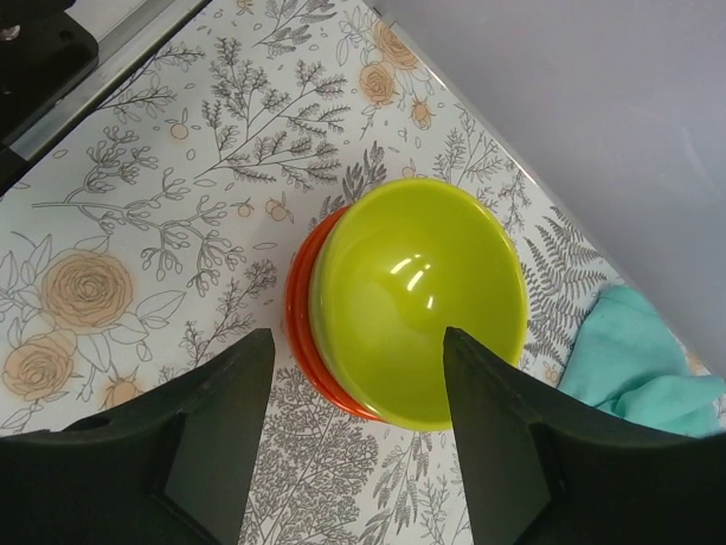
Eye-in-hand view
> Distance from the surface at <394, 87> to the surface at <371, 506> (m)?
approx 0.277 m
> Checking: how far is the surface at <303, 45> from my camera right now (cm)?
I'd say 29.8 cm.
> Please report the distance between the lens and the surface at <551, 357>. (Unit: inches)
Approximately 14.3 in.
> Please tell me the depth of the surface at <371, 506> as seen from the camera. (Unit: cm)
That's 27.8 cm.
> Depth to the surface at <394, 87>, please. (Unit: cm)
Depth: 32.8 cm.
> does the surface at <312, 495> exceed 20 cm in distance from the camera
Yes.
